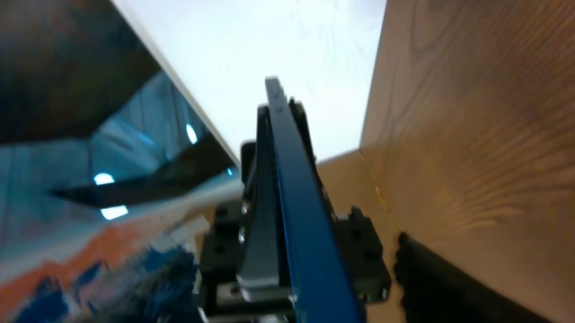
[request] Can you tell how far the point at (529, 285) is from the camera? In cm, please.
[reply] 35.6
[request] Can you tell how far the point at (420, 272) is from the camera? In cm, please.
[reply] 7.8
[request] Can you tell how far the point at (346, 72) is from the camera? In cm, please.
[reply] 57.7
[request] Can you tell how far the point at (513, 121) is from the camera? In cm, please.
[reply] 29.6
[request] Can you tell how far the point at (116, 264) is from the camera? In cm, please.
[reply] 86.8
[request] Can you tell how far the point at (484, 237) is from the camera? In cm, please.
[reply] 41.5
